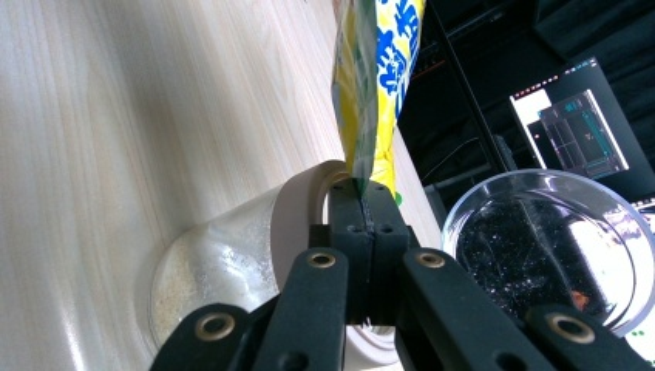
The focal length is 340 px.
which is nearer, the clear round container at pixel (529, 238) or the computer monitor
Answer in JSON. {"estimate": "clear round container"}
